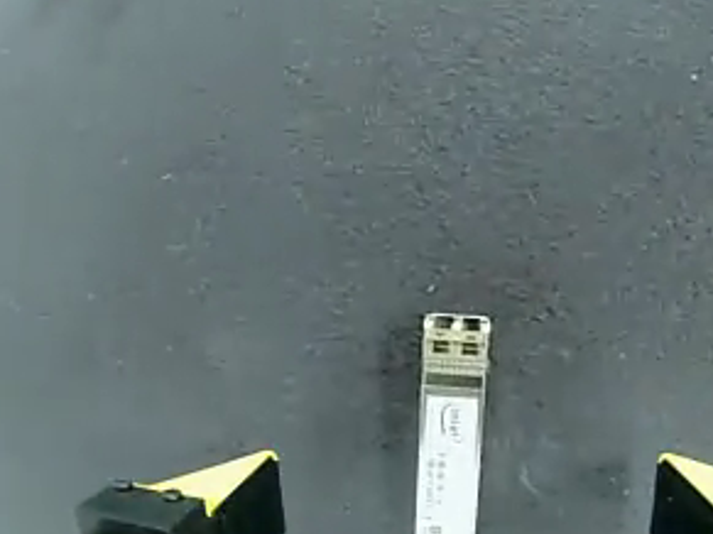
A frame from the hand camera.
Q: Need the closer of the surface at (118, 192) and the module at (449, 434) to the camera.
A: the module at (449, 434)
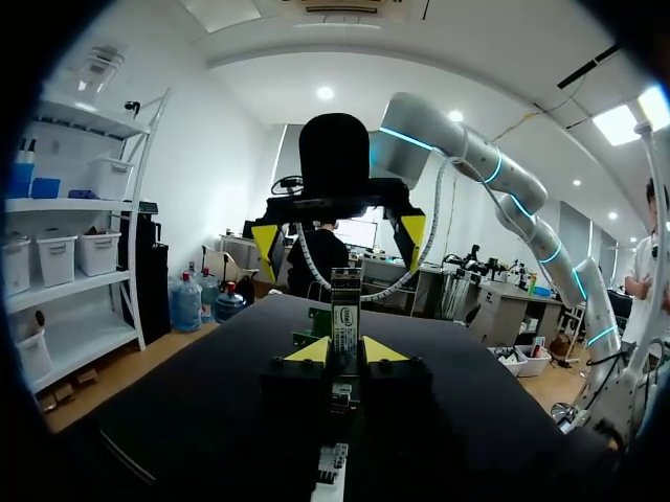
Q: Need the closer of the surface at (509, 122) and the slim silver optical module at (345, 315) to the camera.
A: the slim silver optical module at (345, 315)
